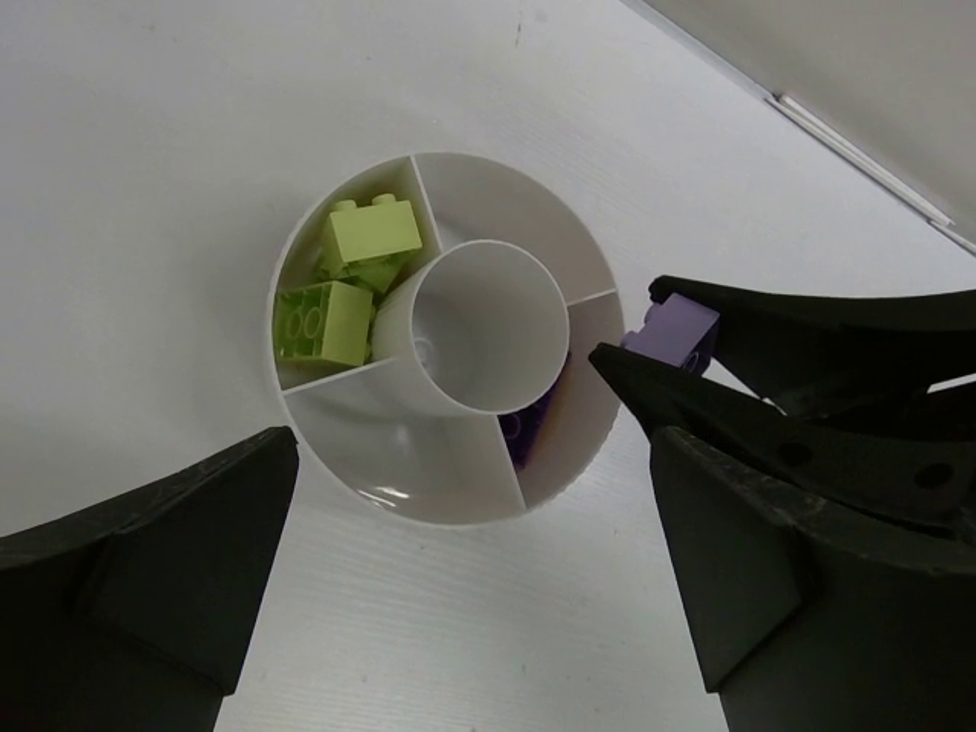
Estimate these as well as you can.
Along the viewing direction, how far away is the white divided cup (centimeters)?

28.8 cm

Grasp planning: width of the purple lego at (679, 331) (centimeters)?

2.6 cm

Tell me the distance between the camera and the purple lego at (679, 331). (in centimeters)

20.8 cm

